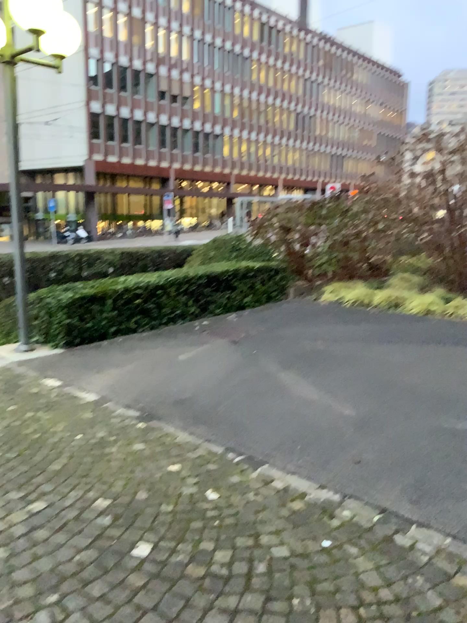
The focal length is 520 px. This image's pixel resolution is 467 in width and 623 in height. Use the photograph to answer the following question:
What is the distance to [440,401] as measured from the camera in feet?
14.3

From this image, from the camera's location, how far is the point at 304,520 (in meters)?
2.62

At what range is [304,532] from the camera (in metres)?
2.52

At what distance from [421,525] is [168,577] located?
128 cm

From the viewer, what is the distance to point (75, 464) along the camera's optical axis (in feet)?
10.6

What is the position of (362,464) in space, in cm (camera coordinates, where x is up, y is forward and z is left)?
(-100, 323, -81)

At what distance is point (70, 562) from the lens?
2305mm

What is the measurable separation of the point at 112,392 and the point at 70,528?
6.54 ft

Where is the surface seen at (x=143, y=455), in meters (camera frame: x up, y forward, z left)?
(-0.97, 3.34, 0.58)

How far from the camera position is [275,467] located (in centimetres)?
319

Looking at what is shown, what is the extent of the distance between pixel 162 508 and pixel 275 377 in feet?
7.82

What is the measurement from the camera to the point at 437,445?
3.49 m

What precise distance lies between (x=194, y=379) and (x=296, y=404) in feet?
3.51

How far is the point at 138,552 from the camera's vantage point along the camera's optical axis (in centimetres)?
237

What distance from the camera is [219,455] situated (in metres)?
3.35

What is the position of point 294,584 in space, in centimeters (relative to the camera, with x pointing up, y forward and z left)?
(-117, 216, -26)

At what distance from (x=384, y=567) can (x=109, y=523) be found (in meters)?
1.33
